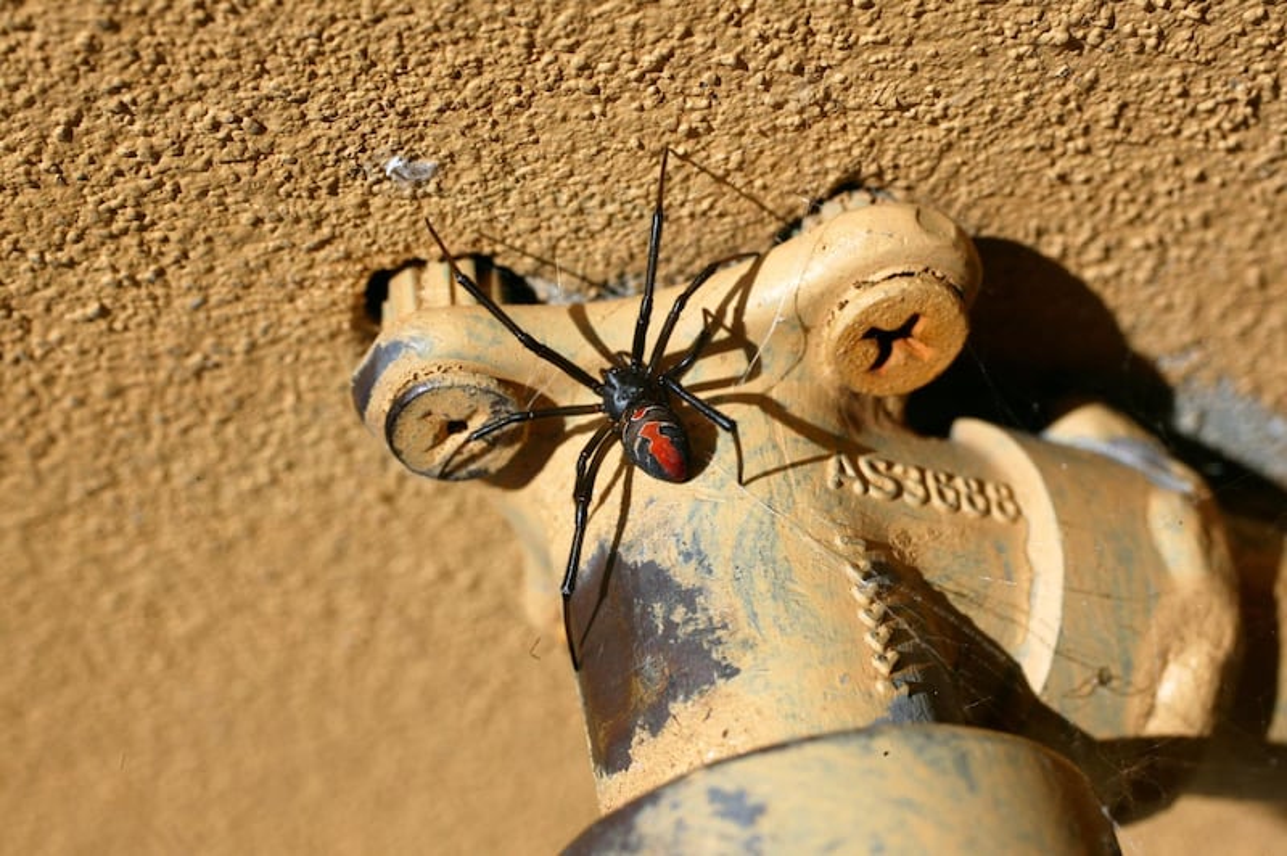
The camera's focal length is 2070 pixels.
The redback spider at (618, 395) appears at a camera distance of 171 millimeters.
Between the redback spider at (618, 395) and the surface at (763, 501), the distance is 18 millimeters.
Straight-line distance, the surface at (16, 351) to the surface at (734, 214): 62 millimeters.
